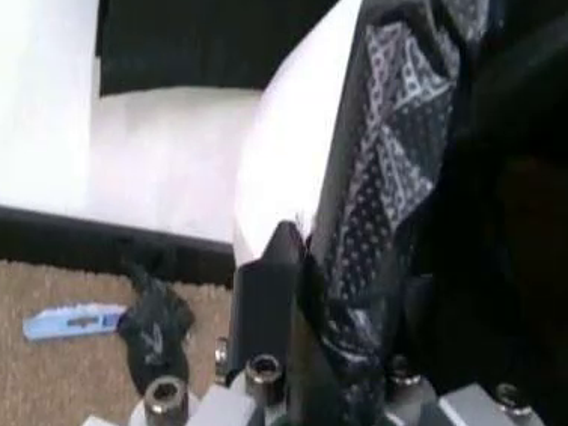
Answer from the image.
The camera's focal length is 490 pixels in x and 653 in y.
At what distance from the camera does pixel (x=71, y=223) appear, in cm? approx. 47.2 centimetres
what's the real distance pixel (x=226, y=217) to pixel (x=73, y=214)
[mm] approx. 157 millimetres
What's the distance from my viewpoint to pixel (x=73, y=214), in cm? approx. 47.0 centimetres
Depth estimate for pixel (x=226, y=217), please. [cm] approx. 53.0 centimetres
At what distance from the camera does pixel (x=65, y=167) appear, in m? approx. 0.437 metres
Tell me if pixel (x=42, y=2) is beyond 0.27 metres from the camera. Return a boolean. true
